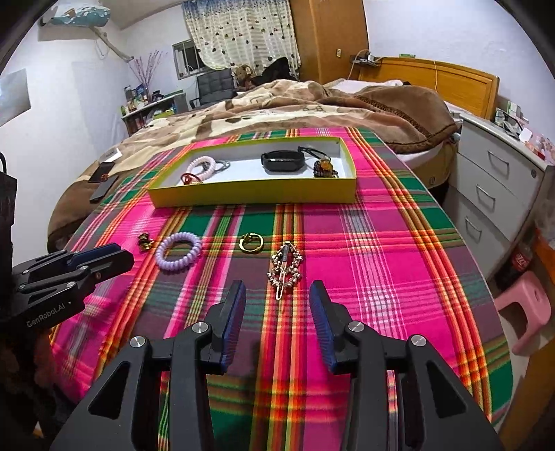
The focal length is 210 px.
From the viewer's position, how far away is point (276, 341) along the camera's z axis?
5.21 inches

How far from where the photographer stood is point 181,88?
2093 millimetres

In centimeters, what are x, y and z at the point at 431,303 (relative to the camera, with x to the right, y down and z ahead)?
(12.4, 5.7, 13.1)

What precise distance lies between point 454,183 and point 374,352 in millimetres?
922

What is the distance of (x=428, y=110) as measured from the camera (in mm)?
571

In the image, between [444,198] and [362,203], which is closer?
[362,203]

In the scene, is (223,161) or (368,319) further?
(223,161)

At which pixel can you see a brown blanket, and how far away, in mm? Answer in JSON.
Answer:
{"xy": [312, 104], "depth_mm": 1016}

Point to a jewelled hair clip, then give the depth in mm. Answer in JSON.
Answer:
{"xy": [285, 271], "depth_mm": 175}

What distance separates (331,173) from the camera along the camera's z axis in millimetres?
264

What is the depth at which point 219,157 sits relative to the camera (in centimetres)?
37.3

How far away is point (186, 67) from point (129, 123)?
1008 millimetres

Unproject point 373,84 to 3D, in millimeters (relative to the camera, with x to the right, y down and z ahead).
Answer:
(726, -1105, 1181)

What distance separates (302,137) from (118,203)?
14.34 inches

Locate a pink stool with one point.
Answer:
(536, 302)

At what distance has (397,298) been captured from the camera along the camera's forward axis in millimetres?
141

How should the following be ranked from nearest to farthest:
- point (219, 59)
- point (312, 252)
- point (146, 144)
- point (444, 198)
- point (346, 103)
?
point (312, 252) < point (444, 198) < point (146, 144) < point (346, 103) < point (219, 59)

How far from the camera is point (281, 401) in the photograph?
0.328ft

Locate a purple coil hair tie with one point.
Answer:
[179,250]

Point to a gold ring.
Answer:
(250, 242)

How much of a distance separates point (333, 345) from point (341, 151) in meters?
0.313

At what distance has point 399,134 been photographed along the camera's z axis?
0.604 meters

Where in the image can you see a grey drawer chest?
(493, 180)
